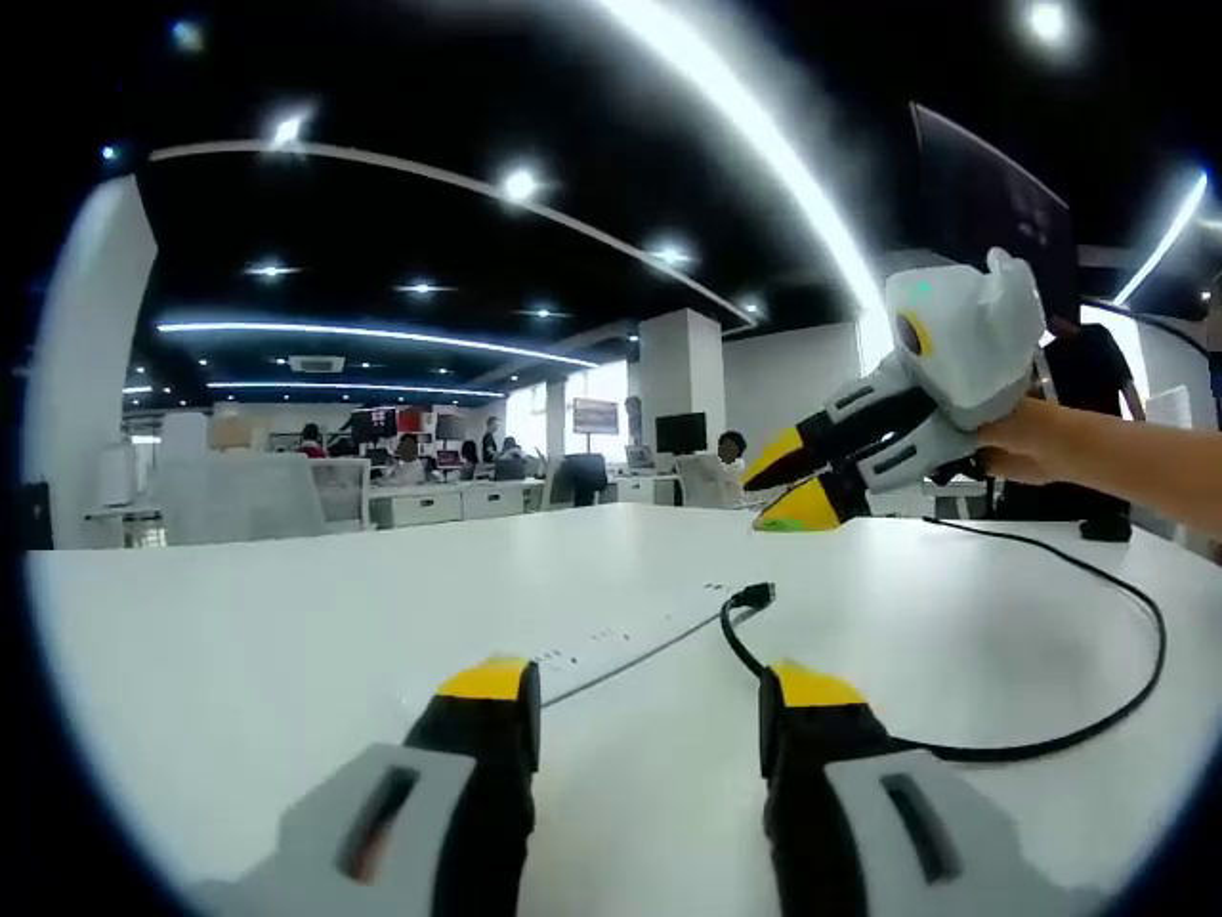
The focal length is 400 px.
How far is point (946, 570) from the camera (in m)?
0.312
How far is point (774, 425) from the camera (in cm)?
517.4
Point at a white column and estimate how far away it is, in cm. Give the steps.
Pixel: (680, 373)
Edge pixels: (638, 378), (722, 378)
Size in pixels = 722 - 638 = 84 px
Actual size ≈ 98.9 cm
Depth = focal length × actual size / size in pixels = 400 × 98.9 / 84 = 471.0 cm
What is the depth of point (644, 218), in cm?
291.9
